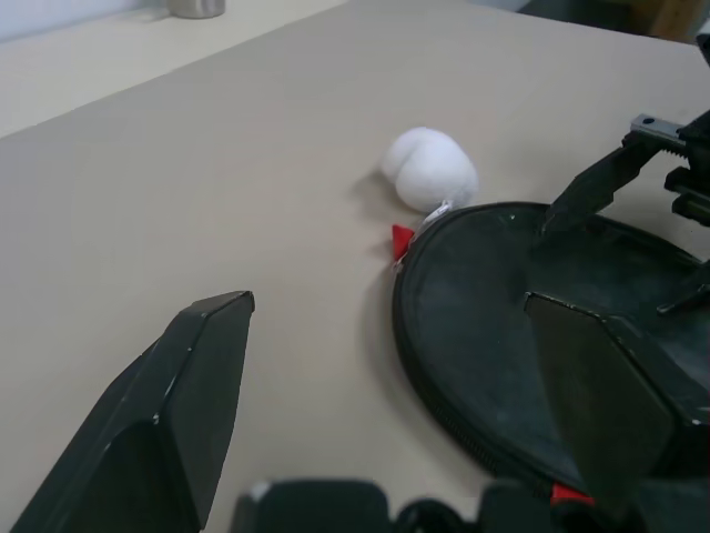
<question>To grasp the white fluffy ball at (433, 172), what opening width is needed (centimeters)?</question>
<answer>around 6.0 cm</answer>
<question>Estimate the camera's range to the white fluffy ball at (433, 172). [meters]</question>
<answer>around 0.267 m</answer>
